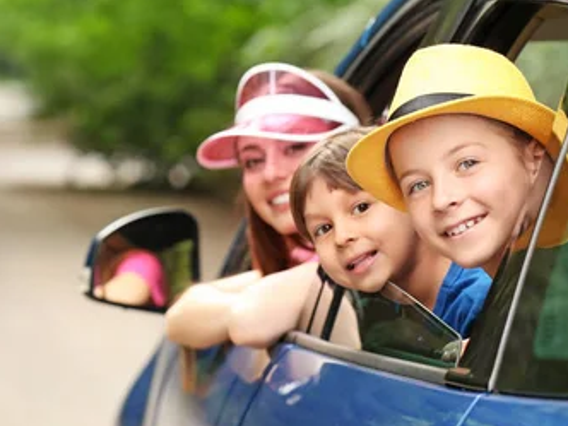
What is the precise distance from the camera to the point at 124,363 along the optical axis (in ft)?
37.1

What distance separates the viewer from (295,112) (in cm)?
334

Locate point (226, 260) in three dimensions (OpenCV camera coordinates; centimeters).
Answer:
(-12, 10, 389)

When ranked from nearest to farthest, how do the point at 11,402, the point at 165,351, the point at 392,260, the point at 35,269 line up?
the point at 392,260 → the point at 165,351 → the point at 11,402 → the point at 35,269

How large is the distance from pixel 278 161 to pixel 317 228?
713 millimetres

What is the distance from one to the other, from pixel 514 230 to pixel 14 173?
29.5 m

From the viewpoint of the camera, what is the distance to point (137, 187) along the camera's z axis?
26.5 m

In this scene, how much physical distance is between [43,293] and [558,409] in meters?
13.0

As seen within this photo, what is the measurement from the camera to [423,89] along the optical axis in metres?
2.29

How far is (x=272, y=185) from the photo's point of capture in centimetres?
341

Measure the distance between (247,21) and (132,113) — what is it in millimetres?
5519

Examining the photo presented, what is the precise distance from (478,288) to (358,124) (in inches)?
35.1

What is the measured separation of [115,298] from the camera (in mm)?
3653

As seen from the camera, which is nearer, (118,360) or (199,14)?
(118,360)

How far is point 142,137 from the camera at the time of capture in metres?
25.5

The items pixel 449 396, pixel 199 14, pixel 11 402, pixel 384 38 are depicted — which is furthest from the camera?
pixel 199 14

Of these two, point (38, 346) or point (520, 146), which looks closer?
point (520, 146)

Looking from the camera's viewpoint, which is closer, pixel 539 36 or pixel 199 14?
pixel 539 36

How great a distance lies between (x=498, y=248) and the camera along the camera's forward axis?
2306 millimetres

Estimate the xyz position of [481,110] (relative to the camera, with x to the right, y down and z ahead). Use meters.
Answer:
(0.23, -0.12, 2.21)

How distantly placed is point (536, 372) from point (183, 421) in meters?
1.65

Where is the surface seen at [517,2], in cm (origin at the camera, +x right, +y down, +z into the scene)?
(33, -29, 261)

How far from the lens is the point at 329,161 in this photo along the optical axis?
2669mm
